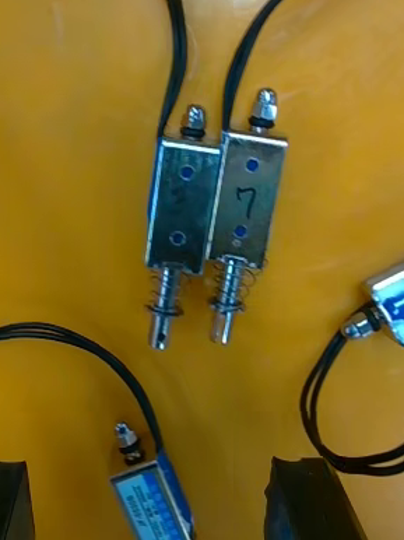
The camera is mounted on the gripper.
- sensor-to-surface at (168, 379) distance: 5.9 in.
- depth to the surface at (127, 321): 5.7 in.
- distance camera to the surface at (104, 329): 5.7 in.
